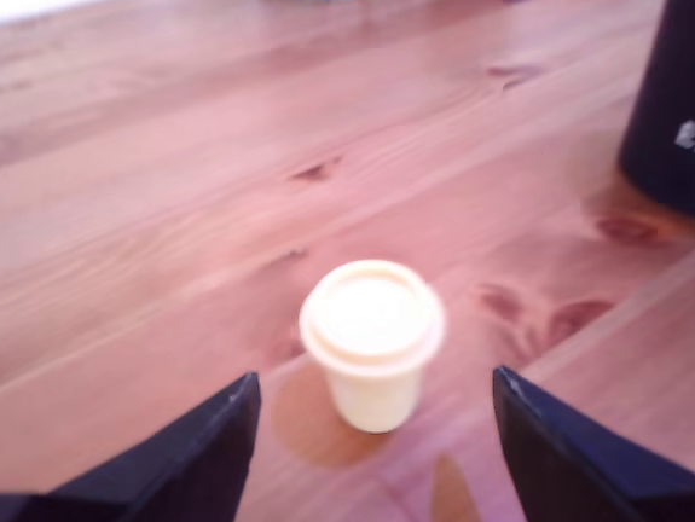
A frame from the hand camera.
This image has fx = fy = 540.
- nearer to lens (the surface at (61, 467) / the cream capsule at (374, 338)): The cream capsule at (374, 338)
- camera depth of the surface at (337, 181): 25.4 cm
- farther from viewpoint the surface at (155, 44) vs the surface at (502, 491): The surface at (155, 44)
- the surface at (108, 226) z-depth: 23.7 cm
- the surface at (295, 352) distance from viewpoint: 18.3 cm
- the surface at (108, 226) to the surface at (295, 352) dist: 11.1 cm
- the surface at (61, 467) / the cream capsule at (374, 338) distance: 10.0 cm
